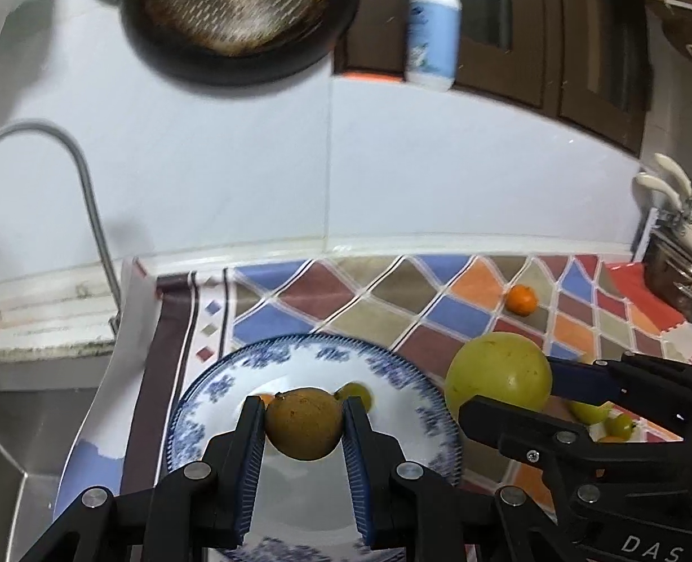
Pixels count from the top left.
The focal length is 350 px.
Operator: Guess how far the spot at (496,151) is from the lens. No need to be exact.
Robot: Estimated at 407 mm.
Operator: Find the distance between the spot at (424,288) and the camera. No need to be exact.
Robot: Roughly 429 mm.
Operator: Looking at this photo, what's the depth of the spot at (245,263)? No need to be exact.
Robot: The depth is 373 mm.
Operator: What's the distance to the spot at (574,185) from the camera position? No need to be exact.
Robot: I'd estimate 471 mm.
